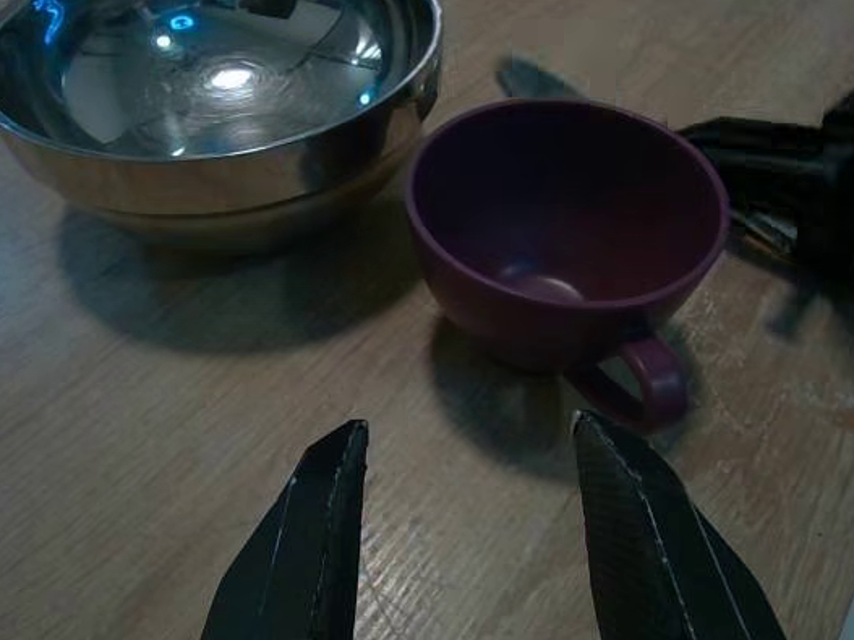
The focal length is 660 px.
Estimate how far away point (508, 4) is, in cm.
43.3
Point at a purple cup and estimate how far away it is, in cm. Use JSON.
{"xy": [572, 219], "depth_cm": 27.9}
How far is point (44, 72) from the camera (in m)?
0.295
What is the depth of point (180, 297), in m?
0.289
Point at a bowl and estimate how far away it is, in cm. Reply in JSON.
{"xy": [204, 106], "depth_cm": 32.8}
